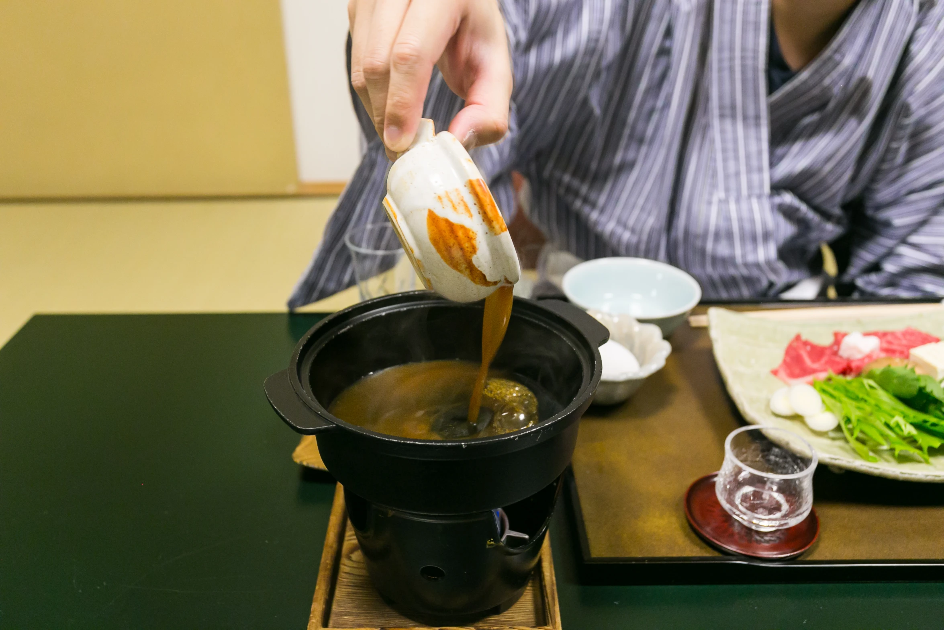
> Measure the glass cup at 767,478 to the red lacquer coaster at 741,534, straight line. [mm] Number only.
40
> Which one is more distant from the lens: the white ceramic pitcher or the small pale blue bowl?
small pale blue bowl
> How far back from the lens is the glass cup at 767,478 in mm? Number only.
593
> How far does the camera sit from the red lacquer coaster in mm? Number only.
580
> Work out how much farther pixel 909,1 lies from the camera than pixel 379,76 does. [mm] Number only.
398
> Report the depth value at the pot rim. [mm] Number only.
438
